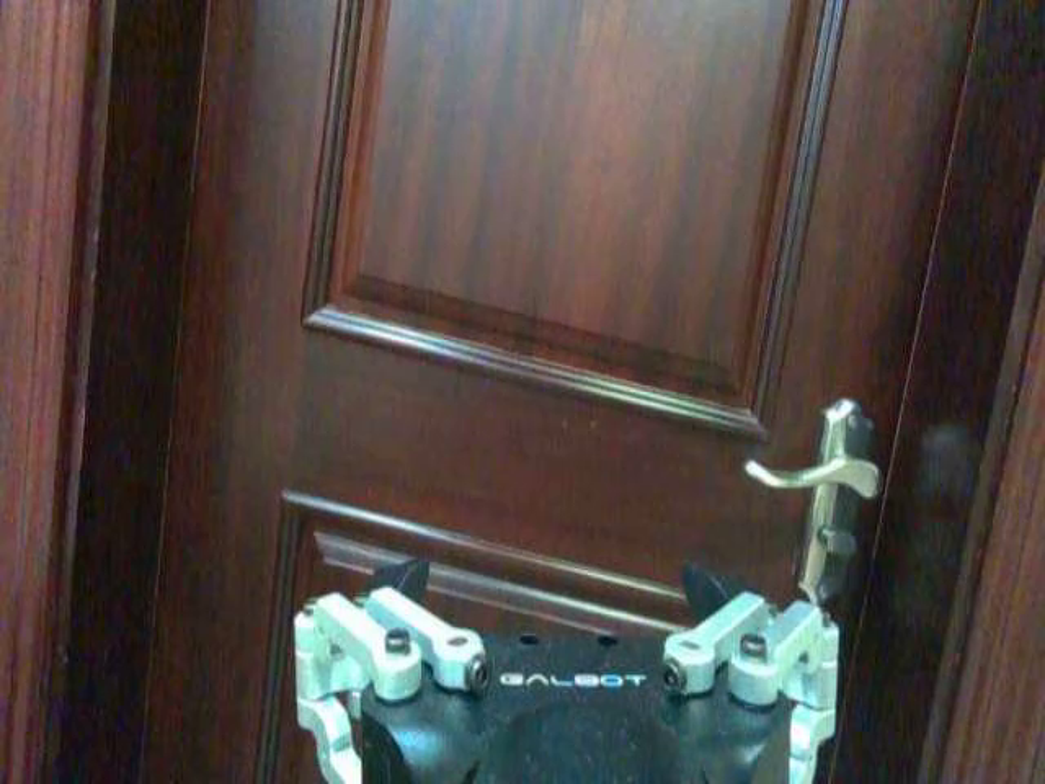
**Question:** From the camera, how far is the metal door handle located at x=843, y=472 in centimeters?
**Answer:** About 45.3 centimetres.

